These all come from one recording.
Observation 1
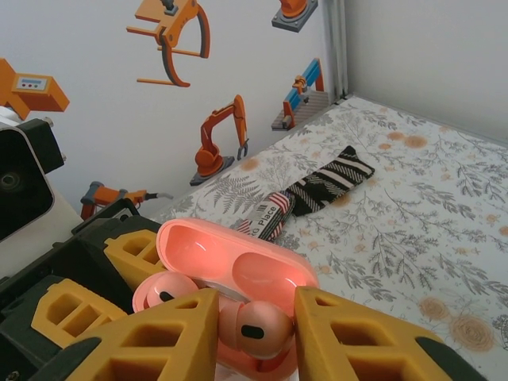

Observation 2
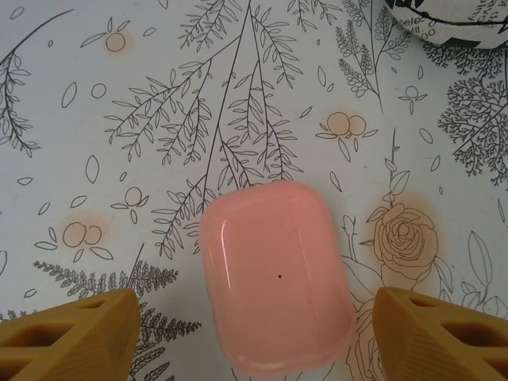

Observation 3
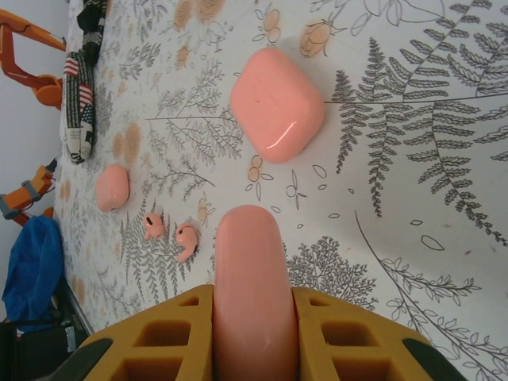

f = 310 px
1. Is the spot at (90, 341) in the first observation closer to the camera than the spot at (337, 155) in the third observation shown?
Yep
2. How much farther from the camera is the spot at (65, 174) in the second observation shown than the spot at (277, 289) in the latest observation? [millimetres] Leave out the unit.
37
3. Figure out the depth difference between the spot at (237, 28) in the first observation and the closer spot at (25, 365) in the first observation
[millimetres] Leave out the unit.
499
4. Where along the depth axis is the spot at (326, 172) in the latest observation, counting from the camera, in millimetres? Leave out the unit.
154
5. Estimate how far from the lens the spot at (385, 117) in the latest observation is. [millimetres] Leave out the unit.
133
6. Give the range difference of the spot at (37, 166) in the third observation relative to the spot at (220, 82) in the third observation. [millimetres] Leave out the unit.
432
